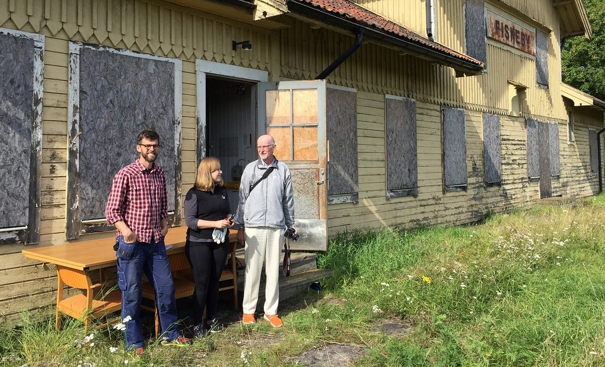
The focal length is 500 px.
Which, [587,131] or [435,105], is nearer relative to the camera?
[435,105]

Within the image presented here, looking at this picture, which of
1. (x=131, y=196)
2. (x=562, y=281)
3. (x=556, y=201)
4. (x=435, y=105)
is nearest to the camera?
(x=131, y=196)

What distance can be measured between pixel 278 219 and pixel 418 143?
5659mm

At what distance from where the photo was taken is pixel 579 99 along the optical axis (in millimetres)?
14742

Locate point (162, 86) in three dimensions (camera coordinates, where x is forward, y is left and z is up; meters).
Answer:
(5.50, 1.55, 1.08)

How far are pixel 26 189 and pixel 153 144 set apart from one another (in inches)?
60.4

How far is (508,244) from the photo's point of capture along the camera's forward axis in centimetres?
698

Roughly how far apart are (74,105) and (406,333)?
12.5 ft

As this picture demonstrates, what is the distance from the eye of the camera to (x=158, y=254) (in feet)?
12.9

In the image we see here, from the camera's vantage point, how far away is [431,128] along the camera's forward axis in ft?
32.5

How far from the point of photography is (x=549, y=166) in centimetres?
1419

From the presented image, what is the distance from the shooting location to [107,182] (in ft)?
16.4

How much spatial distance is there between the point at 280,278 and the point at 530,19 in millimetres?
11601

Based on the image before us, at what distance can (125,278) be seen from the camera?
12.2ft

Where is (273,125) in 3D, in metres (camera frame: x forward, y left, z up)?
(6.55, 0.38, 0.77)

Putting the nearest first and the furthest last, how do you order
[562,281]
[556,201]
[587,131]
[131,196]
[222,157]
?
[131,196] → [562,281] → [222,157] → [556,201] → [587,131]

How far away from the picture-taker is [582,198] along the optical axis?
1574 centimetres

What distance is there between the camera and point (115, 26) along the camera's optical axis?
5125mm

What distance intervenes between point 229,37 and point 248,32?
13.7 inches

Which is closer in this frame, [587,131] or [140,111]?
[140,111]

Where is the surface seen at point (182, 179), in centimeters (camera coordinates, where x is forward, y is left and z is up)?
(572, 139, 5)

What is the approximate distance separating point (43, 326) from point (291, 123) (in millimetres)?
3642

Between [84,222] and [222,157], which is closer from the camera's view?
[84,222]
